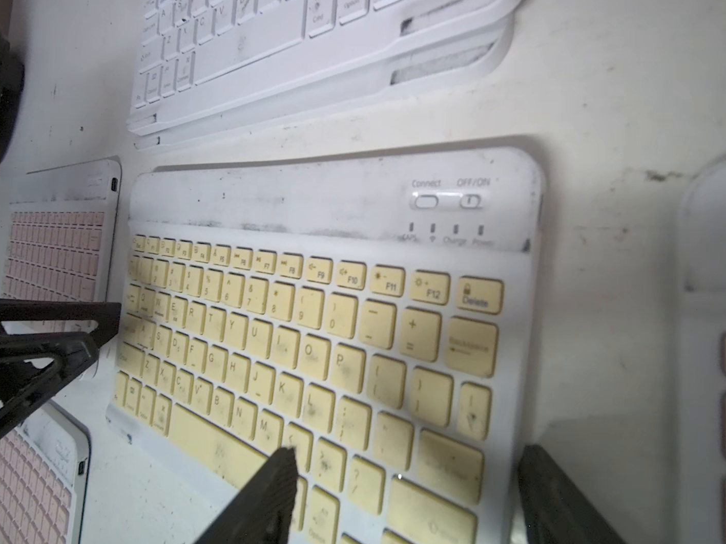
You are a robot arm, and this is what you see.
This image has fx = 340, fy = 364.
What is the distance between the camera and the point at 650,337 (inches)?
3.2 inches.

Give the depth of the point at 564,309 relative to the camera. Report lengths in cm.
9.3 centimeters.

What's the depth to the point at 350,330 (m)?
0.133 meters.

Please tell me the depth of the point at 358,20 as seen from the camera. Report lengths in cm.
13.0 centimeters.

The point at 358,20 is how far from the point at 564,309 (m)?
0.120 meters.

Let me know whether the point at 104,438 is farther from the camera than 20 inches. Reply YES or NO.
NO.

